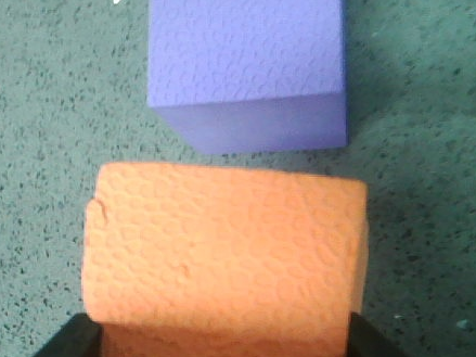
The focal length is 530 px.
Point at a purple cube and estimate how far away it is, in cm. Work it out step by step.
Pixel: (246, 64)
Edges: (149, 71), (344, 71)
Apparent span = 344 - 149 = 195 px
True span ≈ 6.0 cm
Depth = focal length · true span / apparent span = 530 · 6.0 / 195 = 16.3 cm
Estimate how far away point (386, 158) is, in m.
0.204
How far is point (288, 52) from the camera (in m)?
0.157
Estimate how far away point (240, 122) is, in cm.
17.8
